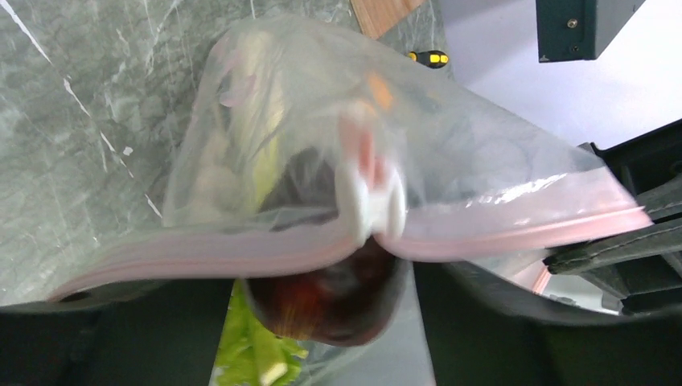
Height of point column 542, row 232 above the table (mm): 299
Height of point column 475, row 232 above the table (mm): 289
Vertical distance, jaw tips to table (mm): 212
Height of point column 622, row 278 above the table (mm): 308
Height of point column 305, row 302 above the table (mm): 236
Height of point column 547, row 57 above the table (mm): 238
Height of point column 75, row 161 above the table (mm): 0
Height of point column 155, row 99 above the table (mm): 0
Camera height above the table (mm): 317
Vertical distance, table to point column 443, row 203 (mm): 282
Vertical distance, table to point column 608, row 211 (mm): 309
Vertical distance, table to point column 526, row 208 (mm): 295
